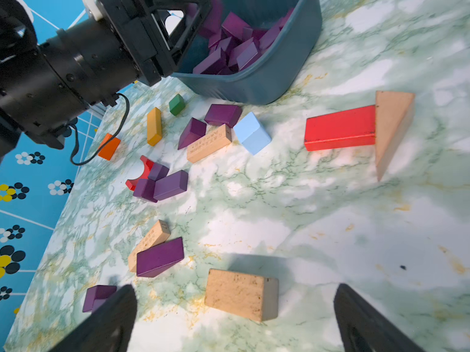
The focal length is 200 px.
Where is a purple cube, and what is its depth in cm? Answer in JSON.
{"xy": [161, 256], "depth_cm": 26.1}
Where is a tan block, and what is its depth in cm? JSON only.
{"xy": [243, 294], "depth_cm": 16.4}
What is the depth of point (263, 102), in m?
0.26
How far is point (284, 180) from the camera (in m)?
0.22
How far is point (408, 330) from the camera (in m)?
0.13
